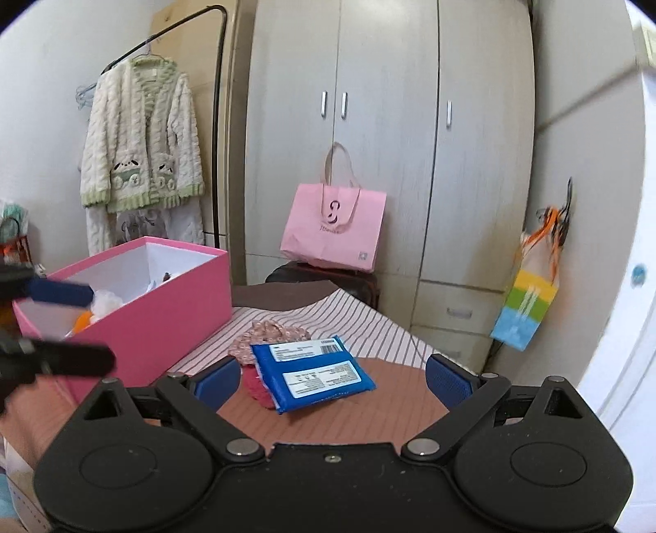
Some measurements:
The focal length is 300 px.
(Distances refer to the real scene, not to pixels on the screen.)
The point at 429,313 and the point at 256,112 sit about 1.009 m from each other.
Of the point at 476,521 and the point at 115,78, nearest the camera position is the point at 476,521.
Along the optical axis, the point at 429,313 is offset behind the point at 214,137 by 0.275 m.
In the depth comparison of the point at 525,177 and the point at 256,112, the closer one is the point at 525,177.
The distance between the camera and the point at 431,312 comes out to 1.117 m.
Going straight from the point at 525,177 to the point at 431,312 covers 0.612 m.
